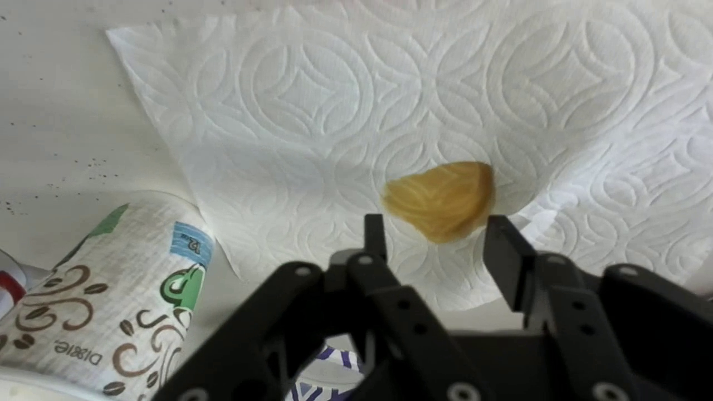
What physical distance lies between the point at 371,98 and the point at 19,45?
160mm

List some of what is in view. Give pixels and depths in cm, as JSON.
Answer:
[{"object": "patterned paper cup", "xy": [122, 300], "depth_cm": 18.2}, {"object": "white embossed paper towel", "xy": [312, 94], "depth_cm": 18.3}]

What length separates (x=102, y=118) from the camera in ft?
0.676

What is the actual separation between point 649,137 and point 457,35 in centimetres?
9.7

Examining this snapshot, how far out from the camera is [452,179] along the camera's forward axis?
8.05 inches

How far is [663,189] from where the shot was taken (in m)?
0.194

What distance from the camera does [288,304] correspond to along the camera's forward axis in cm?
10.3

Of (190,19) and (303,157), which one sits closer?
(190,19)

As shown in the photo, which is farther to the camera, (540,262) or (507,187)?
(507,187)

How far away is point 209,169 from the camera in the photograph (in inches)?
8.67

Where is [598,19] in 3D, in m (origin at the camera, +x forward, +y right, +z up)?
(0.150, 0.088, 0.067)

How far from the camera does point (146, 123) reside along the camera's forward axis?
20.5cm

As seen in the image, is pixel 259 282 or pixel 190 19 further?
pixel 259 282

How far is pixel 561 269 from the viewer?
120 mm

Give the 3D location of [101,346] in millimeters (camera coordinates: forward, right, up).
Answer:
(167, -105, -59)

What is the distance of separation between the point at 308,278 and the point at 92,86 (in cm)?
15.8

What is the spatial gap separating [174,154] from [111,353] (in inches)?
3.93

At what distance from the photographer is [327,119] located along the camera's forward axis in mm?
191
